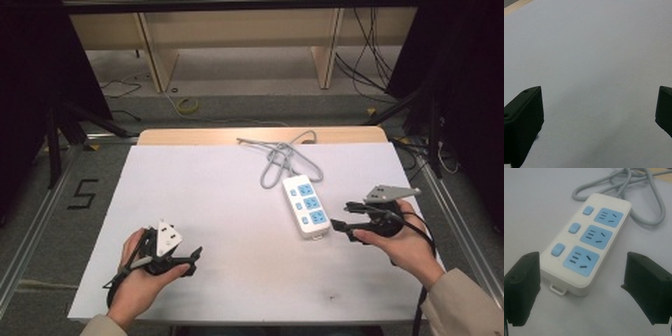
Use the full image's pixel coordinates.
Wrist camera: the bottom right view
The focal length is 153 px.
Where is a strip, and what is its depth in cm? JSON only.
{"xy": [586, 247], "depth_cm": 19.2}
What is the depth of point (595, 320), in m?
0.170
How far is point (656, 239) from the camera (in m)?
0.231
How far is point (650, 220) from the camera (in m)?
0.254
